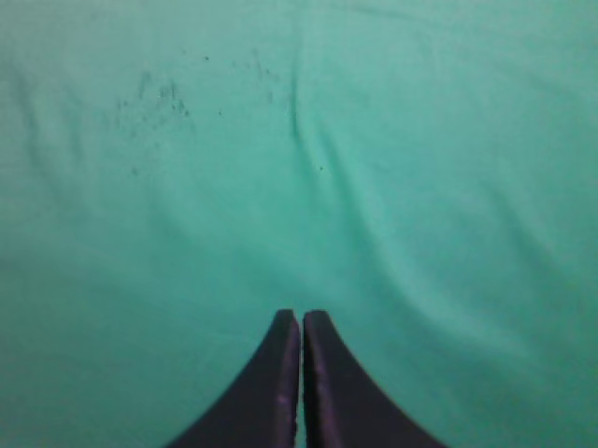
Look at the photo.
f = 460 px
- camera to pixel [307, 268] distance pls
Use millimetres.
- 273 millimetres
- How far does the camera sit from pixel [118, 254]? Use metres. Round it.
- 0.28 metres
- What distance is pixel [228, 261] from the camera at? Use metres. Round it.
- 0.27 metres
